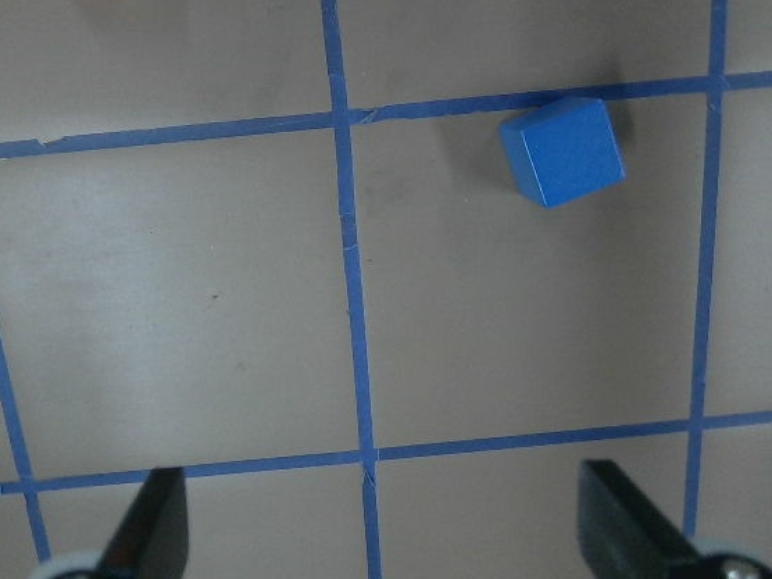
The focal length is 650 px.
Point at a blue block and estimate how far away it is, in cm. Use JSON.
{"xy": [564, 154], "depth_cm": 36.5}
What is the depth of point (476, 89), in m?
0.407
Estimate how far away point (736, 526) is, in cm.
49.0
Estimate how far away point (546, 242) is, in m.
0.432
